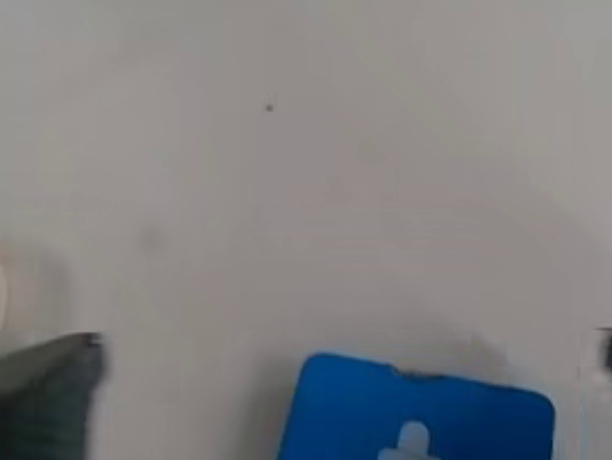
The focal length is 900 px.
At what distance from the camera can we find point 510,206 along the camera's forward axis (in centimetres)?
14.6

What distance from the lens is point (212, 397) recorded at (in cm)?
12.8

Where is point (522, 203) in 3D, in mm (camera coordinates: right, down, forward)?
(35, -4, 145)

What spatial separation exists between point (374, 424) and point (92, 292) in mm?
51

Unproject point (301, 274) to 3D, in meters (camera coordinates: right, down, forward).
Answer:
(-0.001, 0.007, 0.140)

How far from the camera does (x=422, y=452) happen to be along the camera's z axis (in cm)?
11.1

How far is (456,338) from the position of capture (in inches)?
5.20

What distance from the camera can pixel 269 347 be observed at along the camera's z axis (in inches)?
5.23

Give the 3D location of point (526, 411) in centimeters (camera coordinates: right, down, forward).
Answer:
(2.8, 2.3, 11.4)

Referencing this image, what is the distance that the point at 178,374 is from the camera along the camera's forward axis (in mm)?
131

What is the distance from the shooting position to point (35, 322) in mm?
136

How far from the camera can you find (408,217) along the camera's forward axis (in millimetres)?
145

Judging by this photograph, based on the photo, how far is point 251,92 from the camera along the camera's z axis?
0.161m
